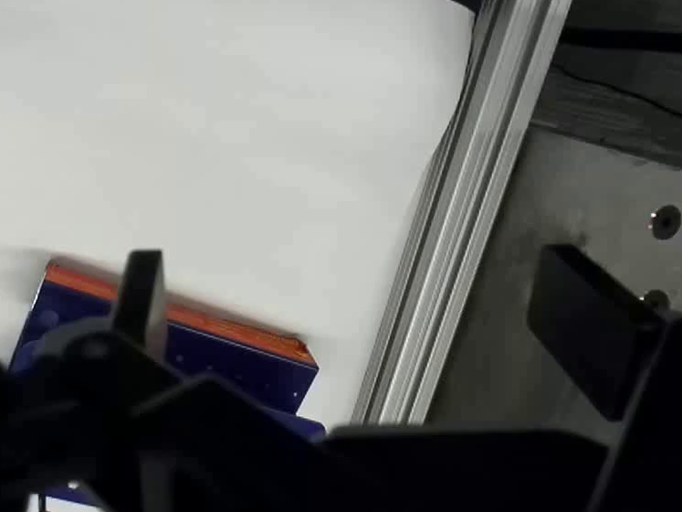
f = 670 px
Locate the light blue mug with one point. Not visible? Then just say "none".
none
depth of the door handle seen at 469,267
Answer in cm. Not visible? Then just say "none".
none
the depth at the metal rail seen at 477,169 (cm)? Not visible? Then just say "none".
44.5 cm
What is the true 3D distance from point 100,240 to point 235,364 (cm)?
11.6 cm
